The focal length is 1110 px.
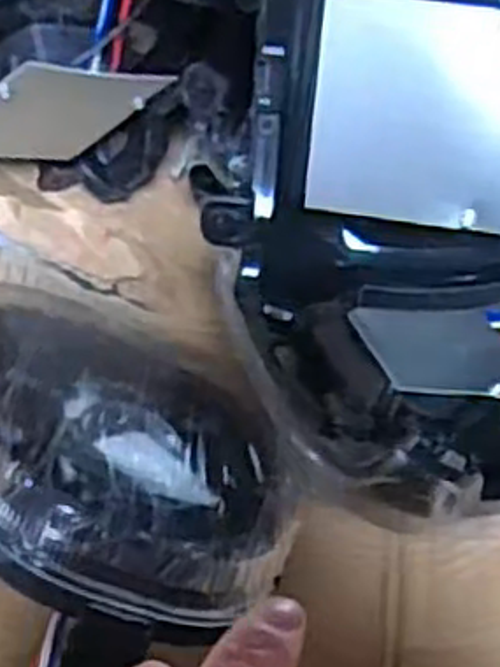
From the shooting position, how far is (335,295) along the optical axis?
35.4cm

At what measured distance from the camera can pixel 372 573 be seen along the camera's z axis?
40.5 cm

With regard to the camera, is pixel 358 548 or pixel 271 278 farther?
pixel 358 548

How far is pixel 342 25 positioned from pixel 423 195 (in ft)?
0.18

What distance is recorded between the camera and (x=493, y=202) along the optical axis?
32.3cm

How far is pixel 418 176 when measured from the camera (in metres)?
0.33

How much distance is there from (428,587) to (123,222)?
208mm

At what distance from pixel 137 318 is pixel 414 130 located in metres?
0.17

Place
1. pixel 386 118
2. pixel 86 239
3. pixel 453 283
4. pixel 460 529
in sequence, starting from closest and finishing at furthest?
pixel 386 118
pixel 453 283
pixel 460 529
pixel 86 239

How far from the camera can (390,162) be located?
12.79 inches

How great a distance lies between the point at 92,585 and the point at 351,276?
0.425ft

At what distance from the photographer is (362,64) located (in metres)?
0.31

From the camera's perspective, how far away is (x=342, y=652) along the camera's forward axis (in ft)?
1.27

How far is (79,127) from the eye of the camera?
445mm

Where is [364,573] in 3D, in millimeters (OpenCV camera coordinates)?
(42, 89, 405)

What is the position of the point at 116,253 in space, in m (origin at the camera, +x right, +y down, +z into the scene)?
(-0.054, -0.032, 0.457)

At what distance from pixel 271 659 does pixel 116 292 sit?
0.28m

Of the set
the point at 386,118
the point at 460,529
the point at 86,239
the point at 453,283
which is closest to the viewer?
the point at 386,118

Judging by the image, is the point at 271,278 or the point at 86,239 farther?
the point at 86,239

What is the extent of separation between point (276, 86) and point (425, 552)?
7.05 inches

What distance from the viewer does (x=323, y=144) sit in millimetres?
324

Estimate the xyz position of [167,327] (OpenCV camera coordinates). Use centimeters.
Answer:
(-3.4, -0.2, 46.0)
